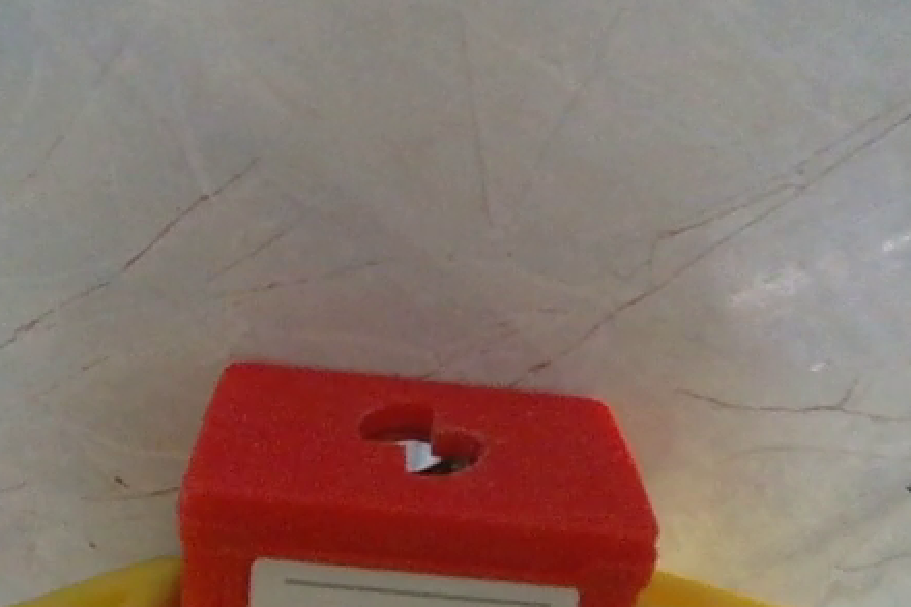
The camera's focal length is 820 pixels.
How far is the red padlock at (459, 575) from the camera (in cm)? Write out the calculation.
Physical span ≈ 3.8 cm
Edge pixels: (185, 575), (649, 575)
Span in pixels = 649 − 185 = 464 px
Distance from the camera = focal length × physical span / span in pixels = 820 × 3.8 / 464 = 6.7 cm
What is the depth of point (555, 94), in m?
0.069
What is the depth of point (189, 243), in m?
0.075
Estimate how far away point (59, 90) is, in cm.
7.0
